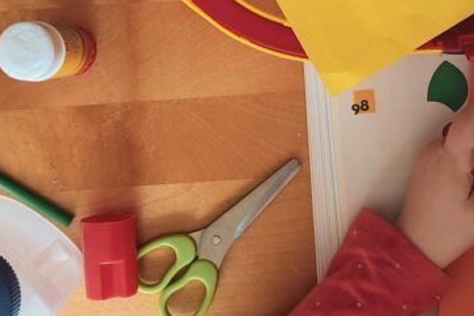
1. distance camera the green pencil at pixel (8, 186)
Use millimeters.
Looks like 488 mm.
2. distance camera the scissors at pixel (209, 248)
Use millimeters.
Looks like 483 mm.
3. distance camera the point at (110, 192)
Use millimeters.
Looks like 492 mm.
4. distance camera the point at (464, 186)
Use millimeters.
Looks like 472 mm.
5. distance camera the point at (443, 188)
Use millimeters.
Looks like 472 mm.
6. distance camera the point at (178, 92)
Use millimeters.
Looks like 491 mm.
